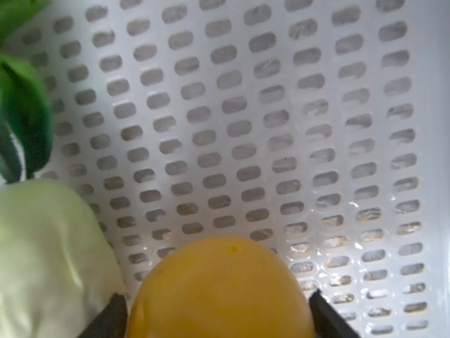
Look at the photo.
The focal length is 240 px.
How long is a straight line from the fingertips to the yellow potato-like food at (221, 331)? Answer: Something like 28 mm.
